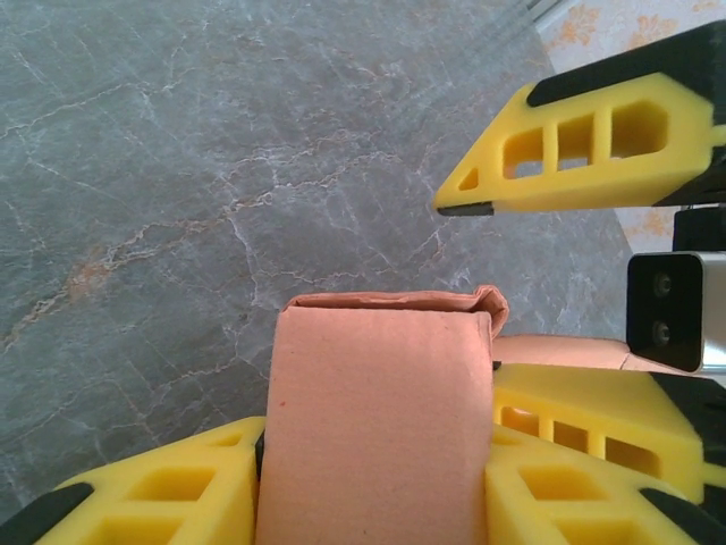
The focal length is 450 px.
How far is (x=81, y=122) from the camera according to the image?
0.165 meters

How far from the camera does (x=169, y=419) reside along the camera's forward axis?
152 mm

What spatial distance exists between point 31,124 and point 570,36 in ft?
2.187

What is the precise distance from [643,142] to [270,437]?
3.94 inches

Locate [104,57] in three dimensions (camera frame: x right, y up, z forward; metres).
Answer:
(-0.103, 0.088, 0.180)

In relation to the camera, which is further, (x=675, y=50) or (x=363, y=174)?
(x=363, y=174)

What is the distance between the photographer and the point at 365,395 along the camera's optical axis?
0.243 ft

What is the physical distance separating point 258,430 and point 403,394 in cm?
2.8

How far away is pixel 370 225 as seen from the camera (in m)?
0.248

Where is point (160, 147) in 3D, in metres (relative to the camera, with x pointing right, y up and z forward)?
(-0.081, 0.052, 0.183)

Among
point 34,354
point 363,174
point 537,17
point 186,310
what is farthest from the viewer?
point 537,17

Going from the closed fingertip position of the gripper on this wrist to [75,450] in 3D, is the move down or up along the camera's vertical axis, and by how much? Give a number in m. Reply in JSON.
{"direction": "down", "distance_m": 0.018}

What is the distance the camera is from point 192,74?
0.672 feet

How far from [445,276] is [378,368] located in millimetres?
207

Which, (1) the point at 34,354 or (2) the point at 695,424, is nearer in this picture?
(2) the point at 695,424

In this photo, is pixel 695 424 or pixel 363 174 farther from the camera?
pixel 363 174

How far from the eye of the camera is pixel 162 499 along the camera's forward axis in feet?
0.232

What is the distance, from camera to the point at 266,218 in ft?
0.673

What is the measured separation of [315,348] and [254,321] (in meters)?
0.113

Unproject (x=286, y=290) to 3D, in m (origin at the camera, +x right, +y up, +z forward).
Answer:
(-0.032, -0.007, 0.199)

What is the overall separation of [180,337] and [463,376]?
0.122 metres

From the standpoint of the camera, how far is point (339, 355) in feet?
0.250

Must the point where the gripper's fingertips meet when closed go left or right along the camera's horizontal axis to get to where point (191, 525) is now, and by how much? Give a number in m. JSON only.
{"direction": "left", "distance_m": 0.022}

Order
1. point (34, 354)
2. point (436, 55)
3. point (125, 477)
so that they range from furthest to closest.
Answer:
point (436, 55) → point (34, 354) → point (125, 477)

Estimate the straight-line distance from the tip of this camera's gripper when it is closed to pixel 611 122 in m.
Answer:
0.085

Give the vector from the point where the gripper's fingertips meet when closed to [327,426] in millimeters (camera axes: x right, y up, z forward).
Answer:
(-6, 10, -20)

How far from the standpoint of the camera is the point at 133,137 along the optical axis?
0.176 metres
